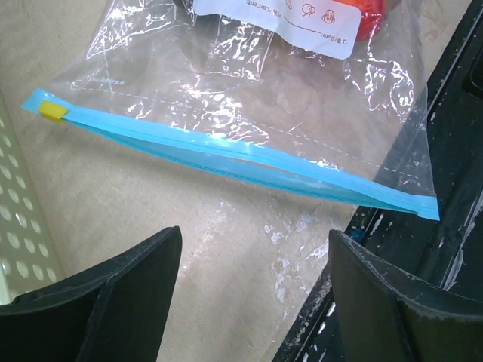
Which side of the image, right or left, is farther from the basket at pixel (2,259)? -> right
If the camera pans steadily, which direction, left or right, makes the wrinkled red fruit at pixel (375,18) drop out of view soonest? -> left
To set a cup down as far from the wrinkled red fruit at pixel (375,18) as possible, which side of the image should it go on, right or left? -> left
